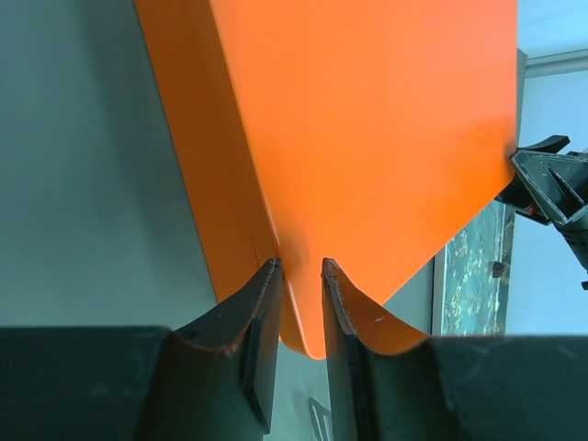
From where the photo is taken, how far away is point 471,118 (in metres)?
0.274

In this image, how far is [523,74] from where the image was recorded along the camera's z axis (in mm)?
650

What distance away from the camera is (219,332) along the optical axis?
7.5 centimetres

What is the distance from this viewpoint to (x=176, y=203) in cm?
18.9

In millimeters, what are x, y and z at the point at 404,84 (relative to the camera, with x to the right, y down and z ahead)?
(60, -77, 201)

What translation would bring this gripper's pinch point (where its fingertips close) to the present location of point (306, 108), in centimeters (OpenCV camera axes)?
(0.2, -6.6, 0.0)

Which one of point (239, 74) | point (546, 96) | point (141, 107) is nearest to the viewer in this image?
point (239, 74)

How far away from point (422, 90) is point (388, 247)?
98mm

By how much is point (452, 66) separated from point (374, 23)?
3.63 inches

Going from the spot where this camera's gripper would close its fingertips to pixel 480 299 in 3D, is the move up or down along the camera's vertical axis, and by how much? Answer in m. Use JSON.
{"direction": "down", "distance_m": 0.109}

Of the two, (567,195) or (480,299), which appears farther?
(480,299)

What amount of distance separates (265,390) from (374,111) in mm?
146

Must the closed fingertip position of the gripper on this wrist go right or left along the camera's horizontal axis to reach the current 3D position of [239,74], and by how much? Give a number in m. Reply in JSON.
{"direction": "left", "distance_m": 0.022}

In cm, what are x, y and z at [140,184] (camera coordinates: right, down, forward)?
(-7.7, -1.8, 17.4)

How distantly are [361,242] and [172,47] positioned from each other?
12.3 centimetres

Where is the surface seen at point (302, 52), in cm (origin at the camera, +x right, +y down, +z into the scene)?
(0.2, -6.8, 14.5)

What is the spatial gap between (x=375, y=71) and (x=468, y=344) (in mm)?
173

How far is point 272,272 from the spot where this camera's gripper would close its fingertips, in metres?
0.028

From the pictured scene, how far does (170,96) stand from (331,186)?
8.4 cm

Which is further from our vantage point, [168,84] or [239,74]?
[168,84]

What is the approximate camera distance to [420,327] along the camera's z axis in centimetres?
43.4

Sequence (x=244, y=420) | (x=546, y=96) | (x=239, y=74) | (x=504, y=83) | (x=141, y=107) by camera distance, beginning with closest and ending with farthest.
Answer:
(x=244, y=420)
(x=239, y=74)
(x=141, y=107)
(x=504, y=83)
(x=546, y=96)

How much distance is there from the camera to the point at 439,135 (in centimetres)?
23.9

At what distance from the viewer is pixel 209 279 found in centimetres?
21.0

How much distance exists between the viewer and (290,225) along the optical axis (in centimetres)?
14.9

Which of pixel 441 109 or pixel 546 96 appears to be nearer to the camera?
pixel 441 109

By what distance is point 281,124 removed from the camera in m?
0.141
